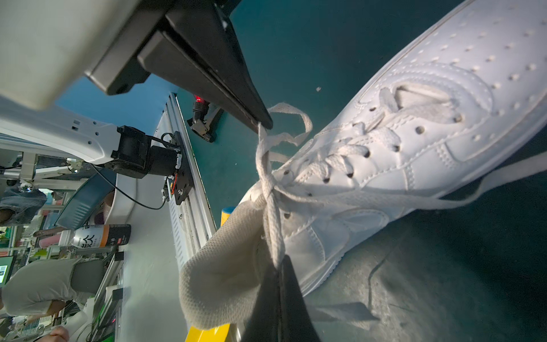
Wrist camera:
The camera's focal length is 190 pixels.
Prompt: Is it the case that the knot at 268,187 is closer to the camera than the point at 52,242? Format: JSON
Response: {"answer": true}

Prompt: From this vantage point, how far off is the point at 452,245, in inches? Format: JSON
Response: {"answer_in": 5.1}

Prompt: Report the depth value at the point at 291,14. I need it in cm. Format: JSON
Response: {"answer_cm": 29.8}

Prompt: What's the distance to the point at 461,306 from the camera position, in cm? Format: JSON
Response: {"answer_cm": 12.2}

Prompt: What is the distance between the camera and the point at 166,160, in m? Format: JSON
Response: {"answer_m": 0.437}

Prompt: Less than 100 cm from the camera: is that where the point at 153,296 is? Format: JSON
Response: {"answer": true}

